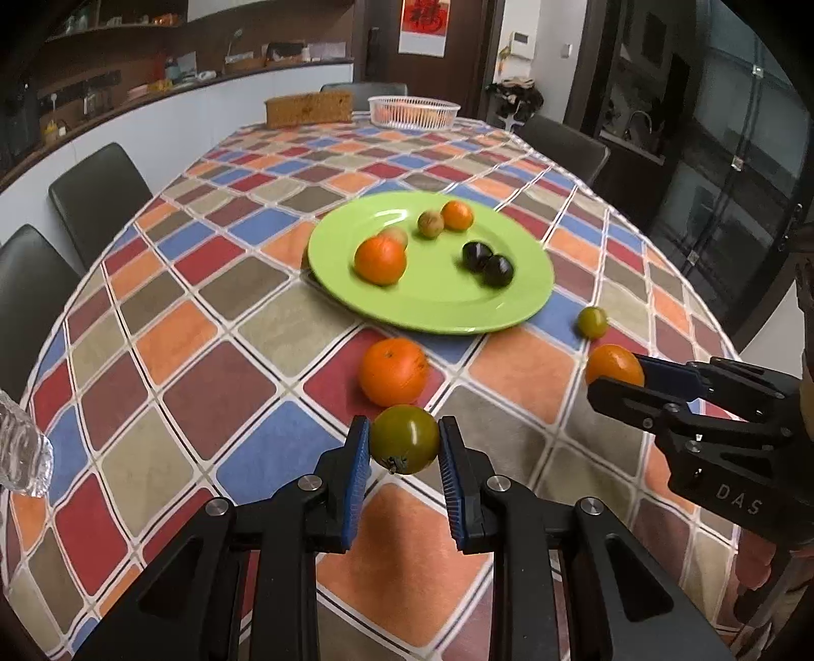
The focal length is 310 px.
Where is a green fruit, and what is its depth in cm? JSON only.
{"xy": [405, 439], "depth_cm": 10.5}
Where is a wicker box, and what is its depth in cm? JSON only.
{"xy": [320, 106], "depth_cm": 66.9}
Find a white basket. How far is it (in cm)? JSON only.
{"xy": [388, 111], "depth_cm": 65.9}
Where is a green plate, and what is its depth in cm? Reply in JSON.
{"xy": [436, 297], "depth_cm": 24.0}
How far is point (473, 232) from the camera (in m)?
0.31
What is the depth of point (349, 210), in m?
0.29
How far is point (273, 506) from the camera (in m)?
0.07
